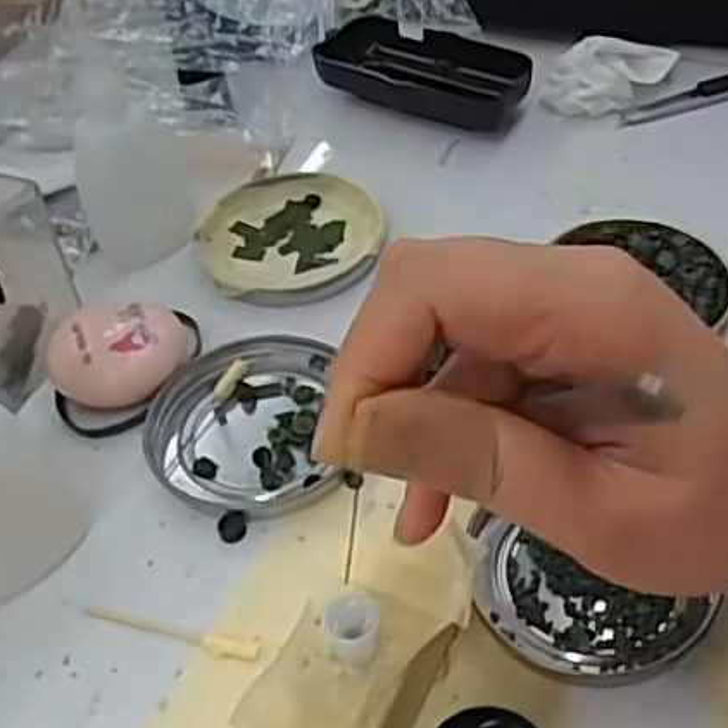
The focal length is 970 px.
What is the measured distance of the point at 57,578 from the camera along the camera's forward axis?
1.074 ft

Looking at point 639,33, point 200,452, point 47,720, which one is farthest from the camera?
point 639,33

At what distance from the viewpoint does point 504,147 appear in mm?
479

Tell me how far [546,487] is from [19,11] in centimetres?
48.1

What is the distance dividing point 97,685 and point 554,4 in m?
0.447

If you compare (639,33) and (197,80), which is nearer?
(197,80)

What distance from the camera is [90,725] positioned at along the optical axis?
11.51 inches

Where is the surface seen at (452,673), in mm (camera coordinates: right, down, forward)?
(26, 91, 287)

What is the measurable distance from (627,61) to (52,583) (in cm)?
36.1

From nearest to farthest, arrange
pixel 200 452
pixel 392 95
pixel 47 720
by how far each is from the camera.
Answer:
pixel 47 720 → pixel 200 452 → pixel 392 95

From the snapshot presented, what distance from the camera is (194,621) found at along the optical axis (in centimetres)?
31.1

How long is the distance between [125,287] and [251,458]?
4.79 inches

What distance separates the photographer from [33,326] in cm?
38.0

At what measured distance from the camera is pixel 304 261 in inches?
16.74

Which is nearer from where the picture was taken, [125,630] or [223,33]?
[125,630]

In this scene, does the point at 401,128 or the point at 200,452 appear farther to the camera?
the point at 401,128

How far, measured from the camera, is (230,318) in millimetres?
413

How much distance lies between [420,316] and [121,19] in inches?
15.75

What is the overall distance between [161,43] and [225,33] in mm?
33

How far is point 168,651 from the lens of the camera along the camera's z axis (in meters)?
0.305

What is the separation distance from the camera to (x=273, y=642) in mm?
304

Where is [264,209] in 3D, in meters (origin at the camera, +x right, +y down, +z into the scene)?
(-0.044, -0.070, 0.452)

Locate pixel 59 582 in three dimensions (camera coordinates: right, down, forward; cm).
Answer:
(-9.7, 7.0, 32.7)
